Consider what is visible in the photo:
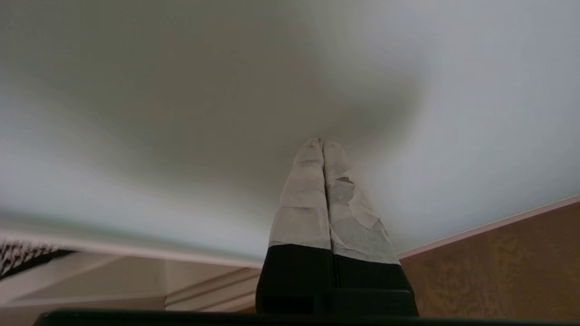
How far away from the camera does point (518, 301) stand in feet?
2.387

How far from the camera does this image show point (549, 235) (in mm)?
767

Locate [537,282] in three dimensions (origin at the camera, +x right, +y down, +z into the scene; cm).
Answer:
(61.9, 30.3, 73.3)

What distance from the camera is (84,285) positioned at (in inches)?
25.64

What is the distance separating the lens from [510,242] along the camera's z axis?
2.558 feet

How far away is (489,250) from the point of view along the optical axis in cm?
78.3

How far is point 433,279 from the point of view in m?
0.790

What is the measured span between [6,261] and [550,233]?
1.149 metres

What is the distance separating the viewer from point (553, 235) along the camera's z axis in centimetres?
76.4

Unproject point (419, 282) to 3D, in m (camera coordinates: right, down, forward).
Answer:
(0.347, 0.326, 0.795)

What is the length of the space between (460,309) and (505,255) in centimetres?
18.9

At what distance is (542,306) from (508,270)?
9.9 centimetres

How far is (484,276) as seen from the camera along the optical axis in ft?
2.505

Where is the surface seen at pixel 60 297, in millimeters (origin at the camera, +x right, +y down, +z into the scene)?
(-480, 277, 594)

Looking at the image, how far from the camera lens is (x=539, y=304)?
717mm
